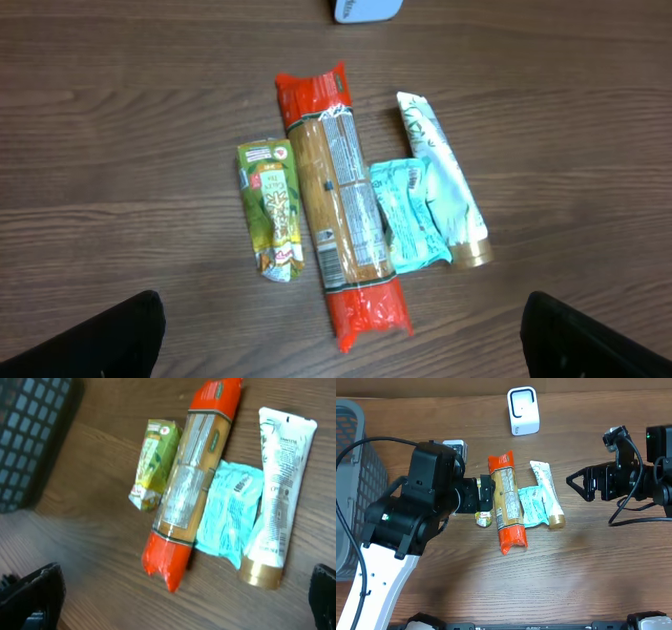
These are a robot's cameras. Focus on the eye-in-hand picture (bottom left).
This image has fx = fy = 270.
Prompt: What's the horizontal offset of the green pouch near 156,464 from the tool tip in this view? [centimetres] Just the number. Count right as positive.
Response: -4.6

Prompt: How far forward of the tool tip is the green pouch near 156,464, along the tool axis? [centimetres] Just the number.
Response: 30.4

Prompt: Does the gold cap near 261,574 lie left or right of the jaws?
Response: right

Prompt: How far is the fingertip position from the teal packet near 229,510? [centimetres] Just the number.
Response: 24.9

Prompt: Along the approach vector, what's the offset from the TCP to the gold cap near 261,574? [centimetres] Just the number.
Response: 14.9

